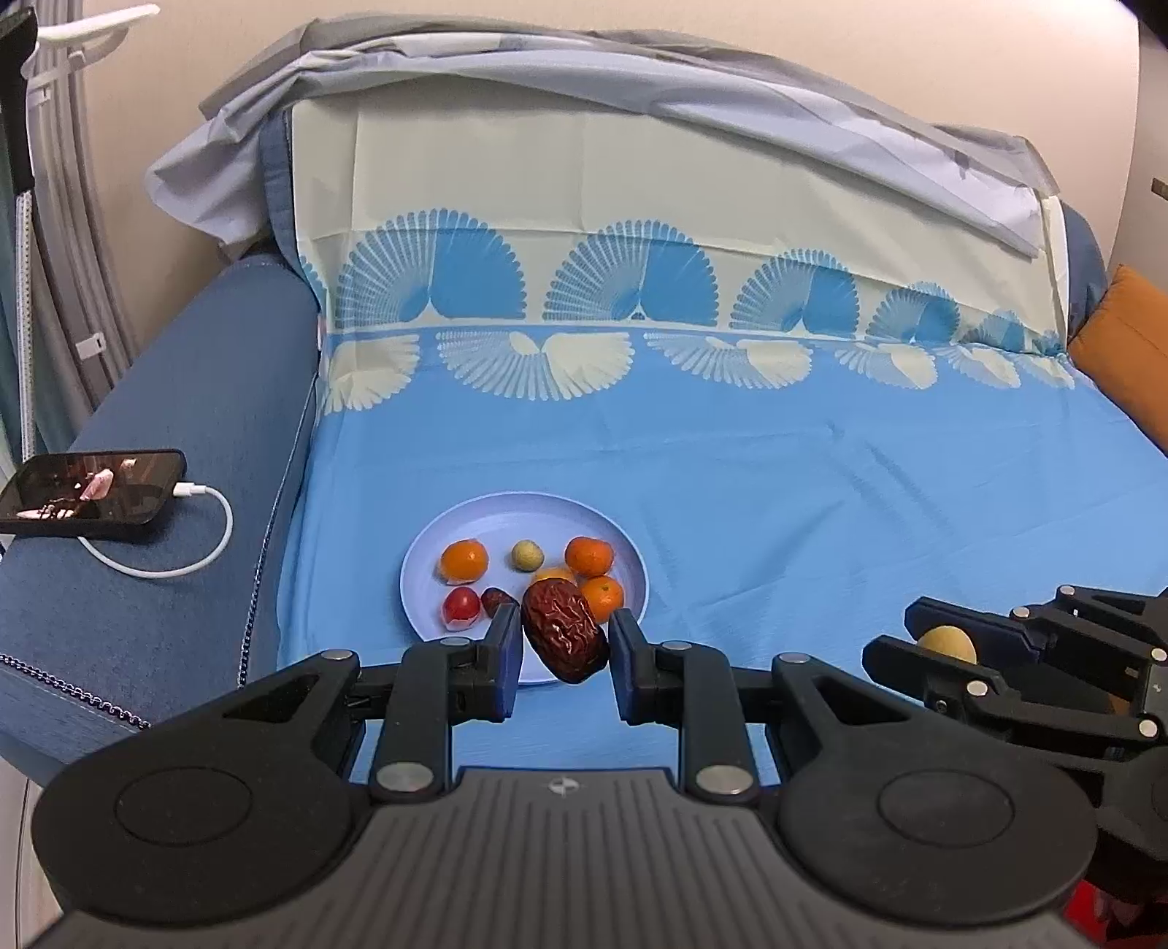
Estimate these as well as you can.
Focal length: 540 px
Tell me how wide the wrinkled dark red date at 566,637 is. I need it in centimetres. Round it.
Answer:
Approx. 2 centimetres.
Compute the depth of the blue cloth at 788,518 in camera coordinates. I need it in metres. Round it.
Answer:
Approx. 0.53 metres.
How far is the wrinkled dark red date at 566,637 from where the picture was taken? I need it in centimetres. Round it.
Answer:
Approx. 14 centimetres.
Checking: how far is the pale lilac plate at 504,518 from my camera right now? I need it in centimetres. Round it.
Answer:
Approx. 49 centimetres.
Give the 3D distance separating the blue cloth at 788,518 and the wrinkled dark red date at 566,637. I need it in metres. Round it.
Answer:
Approx. 0.45 metres.
